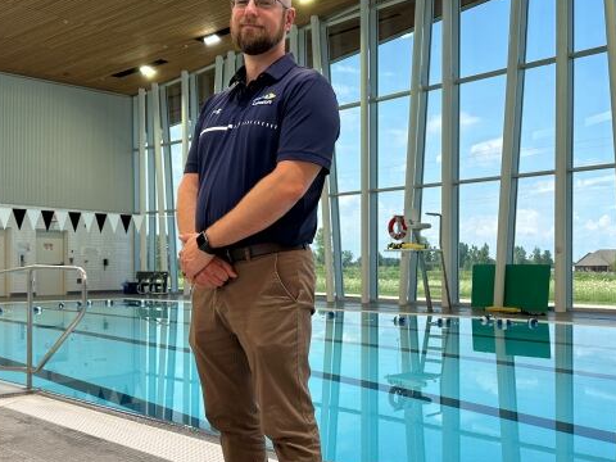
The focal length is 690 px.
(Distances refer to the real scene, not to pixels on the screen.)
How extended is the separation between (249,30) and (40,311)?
12476 mm

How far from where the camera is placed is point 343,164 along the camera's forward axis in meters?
14.4

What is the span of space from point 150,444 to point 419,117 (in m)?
10.6

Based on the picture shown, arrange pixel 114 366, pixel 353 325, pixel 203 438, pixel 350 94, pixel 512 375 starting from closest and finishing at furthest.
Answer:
pixel 203 438 < pixel 512 375 < pixel 114 366 < pixel 353 325 < pixel 350 94

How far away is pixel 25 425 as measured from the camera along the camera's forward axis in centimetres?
325

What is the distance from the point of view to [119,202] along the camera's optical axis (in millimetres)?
20548

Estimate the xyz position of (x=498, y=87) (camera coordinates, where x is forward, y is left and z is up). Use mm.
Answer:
(12065, -3363, 2514)

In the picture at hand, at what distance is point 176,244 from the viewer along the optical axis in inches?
761

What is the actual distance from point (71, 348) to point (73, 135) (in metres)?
13.3

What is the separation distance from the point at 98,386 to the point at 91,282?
15296 mm

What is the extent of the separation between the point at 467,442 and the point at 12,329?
8216 millimetres

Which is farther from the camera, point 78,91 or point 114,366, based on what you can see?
point 78,91

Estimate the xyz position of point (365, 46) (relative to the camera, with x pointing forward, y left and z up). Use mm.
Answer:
(13589, -1129, 3569)

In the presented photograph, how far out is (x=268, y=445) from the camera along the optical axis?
3223 millimetres

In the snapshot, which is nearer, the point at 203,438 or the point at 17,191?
the point at 203,438

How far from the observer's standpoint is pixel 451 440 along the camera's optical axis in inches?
133

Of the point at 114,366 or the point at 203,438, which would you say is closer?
the point at 203,438

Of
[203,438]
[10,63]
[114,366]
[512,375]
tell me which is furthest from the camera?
[10,63]

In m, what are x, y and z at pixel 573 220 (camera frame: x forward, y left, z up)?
(10.89, -4.30, 0.18)

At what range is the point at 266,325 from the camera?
153 cm

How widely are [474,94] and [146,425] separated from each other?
10.4 meters

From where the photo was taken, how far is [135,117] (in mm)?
20937

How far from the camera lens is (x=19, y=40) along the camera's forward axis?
1595cm
